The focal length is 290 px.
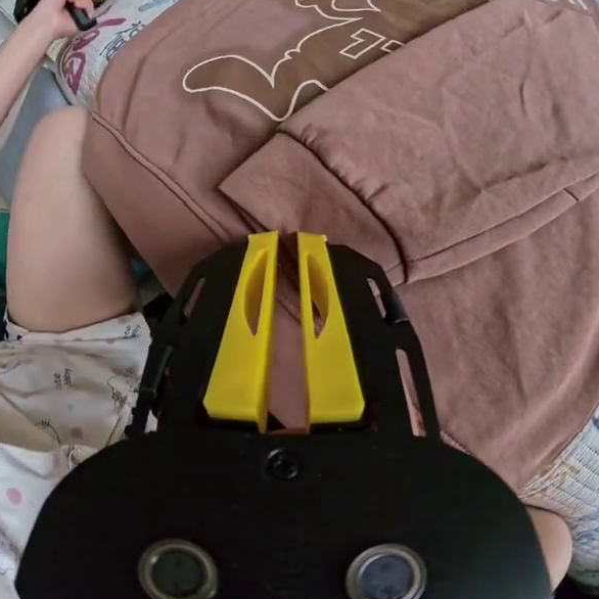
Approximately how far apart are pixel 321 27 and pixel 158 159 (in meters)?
0.21

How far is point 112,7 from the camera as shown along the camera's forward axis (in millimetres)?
286

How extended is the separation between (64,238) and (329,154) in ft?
0.99

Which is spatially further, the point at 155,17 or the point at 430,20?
the point at 155,17

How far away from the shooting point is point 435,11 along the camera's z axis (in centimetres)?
18.0

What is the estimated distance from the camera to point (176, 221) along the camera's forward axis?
0.669 feet

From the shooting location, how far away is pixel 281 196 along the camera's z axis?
17.6cm

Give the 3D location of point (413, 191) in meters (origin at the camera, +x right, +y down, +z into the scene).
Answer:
(0.072, -0.065, 0.164)

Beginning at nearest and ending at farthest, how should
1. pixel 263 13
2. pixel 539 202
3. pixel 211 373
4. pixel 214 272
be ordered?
pixel 211 373, pixel 214 272, pixel 539 202, pixel 263 13

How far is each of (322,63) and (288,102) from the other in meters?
0.06

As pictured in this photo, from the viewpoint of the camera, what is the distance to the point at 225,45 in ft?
0.71

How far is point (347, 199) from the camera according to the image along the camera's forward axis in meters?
0.17

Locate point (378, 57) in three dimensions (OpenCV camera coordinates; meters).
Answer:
(0.073, -0.207, 0.188)

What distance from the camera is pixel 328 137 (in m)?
0.17

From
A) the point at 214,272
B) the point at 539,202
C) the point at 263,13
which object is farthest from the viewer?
the point at 263,13

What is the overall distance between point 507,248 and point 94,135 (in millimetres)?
414

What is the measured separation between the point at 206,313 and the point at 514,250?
18.9 cm

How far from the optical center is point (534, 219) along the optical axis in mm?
149

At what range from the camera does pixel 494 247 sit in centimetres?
15.5

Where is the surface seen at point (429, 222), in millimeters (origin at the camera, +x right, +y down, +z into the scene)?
(77, -43, 155)

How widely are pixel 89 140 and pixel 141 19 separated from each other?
0.834 ft

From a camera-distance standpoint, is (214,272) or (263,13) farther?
(263,13)
